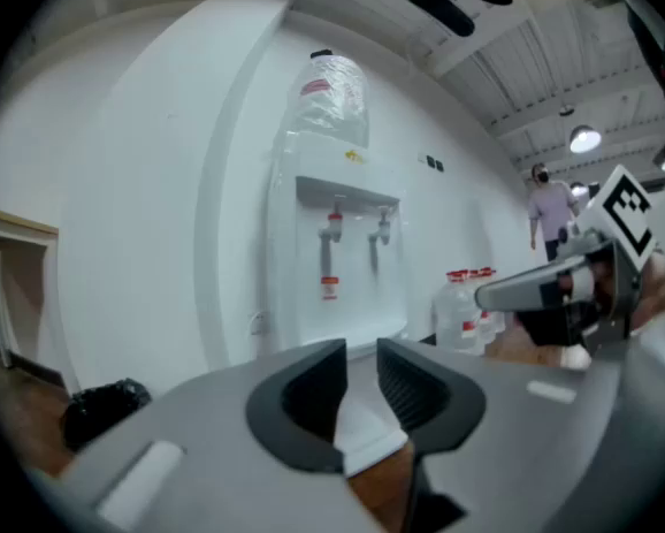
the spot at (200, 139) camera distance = 12.7 inches
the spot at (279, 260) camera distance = 9.7 inches
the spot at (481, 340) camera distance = 28.7 inches
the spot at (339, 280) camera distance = 12.4 inches
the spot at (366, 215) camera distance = 13.4 inches
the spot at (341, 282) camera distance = 12.5 inches
